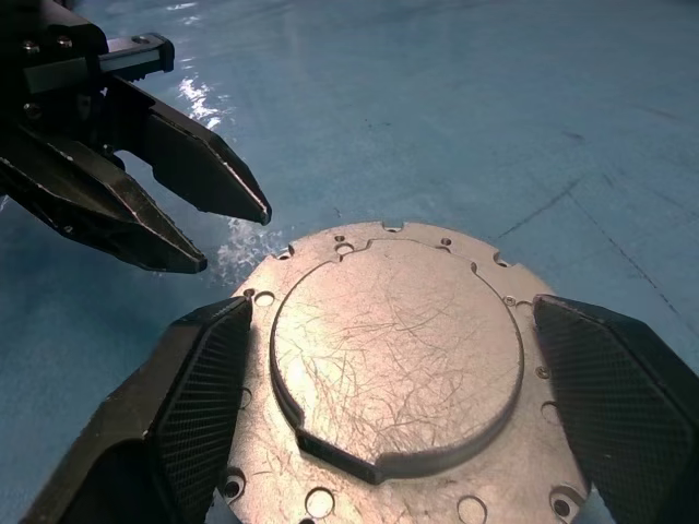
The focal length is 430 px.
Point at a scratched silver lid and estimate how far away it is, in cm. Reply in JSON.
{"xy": [399, 401], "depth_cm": 8.2}
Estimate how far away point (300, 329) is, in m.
0.095
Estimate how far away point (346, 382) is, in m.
0.085
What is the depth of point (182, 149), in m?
0.142
